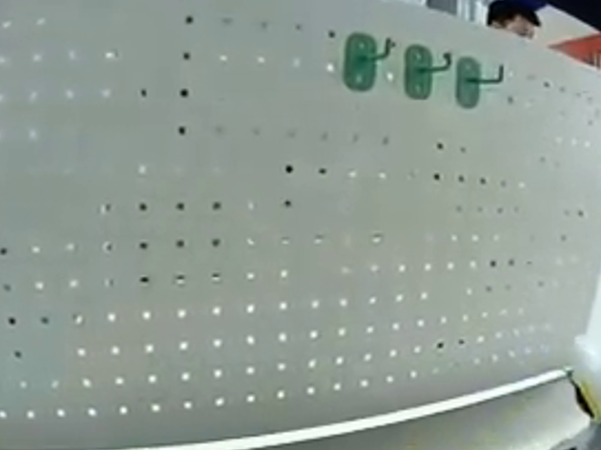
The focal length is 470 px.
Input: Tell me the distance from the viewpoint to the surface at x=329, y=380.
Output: 380 mm
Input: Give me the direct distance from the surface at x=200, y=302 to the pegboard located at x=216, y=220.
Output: 61 mm
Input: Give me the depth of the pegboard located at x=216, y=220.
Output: 326 mm
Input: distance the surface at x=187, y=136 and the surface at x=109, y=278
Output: 111 mm
